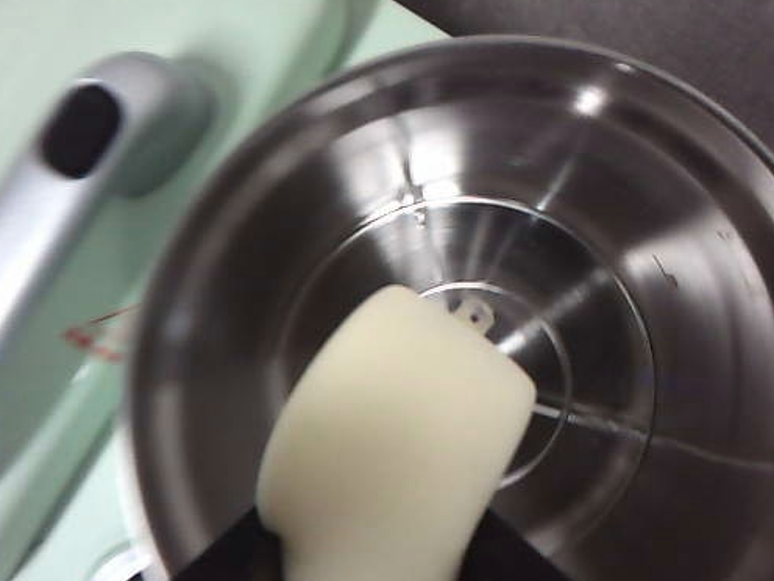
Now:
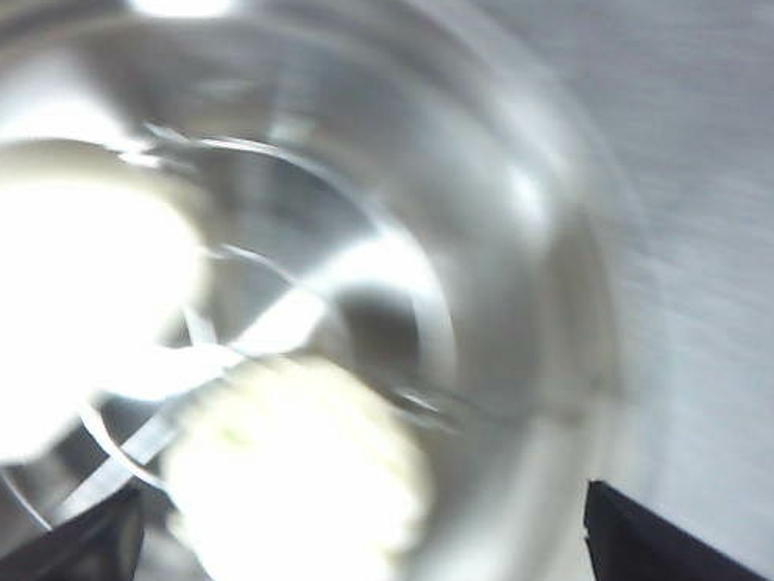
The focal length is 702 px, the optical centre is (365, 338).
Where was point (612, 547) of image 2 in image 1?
on the gripper
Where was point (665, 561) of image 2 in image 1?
on the gripper
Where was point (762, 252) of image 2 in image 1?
out of view
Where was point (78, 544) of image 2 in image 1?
on the gripper
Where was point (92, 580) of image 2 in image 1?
on the gripper
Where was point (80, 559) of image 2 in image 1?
on the gripper
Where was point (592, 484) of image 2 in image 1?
on the gripper
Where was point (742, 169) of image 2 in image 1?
out of view
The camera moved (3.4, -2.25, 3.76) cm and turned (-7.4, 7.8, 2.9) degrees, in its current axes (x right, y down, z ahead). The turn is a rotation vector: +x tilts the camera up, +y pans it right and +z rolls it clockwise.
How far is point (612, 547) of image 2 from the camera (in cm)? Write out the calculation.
In image 1: it moves with the camera, so can't triangulate
Depth ≈ 11.0 cm
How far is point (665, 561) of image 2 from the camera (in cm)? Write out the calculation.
In image 1: it moves with the camera, so can't triangulate
Depth ≈ 9.4 cm
